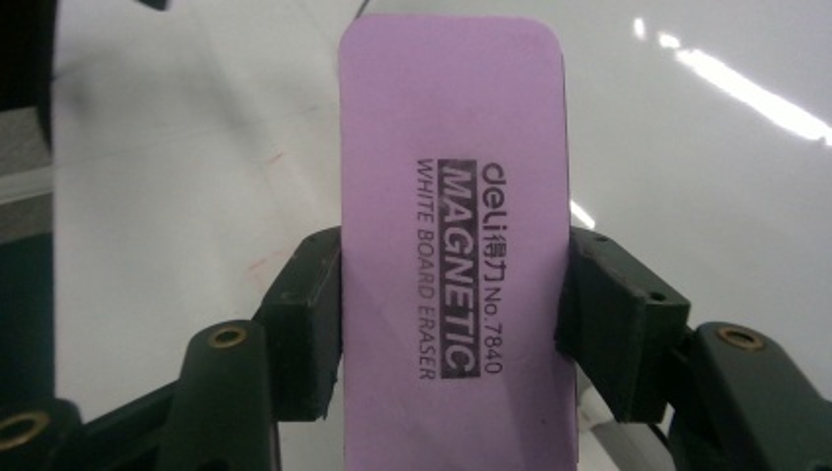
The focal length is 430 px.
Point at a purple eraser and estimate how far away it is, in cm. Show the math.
Position in the image: (460, 387)
Edge pixels: (344, 245), (566, 241)
Span in pixels = √((566 − 344)² + (245 − 241)²) = 222 px
Real span ≈ 4.9 cm
Distance = focal length × real span ÷ span in pixels = 430 × 4.9 ÷ 222 = 9.5 cm
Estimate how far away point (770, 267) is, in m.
0.252
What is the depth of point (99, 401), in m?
0.169
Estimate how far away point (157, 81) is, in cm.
30.5
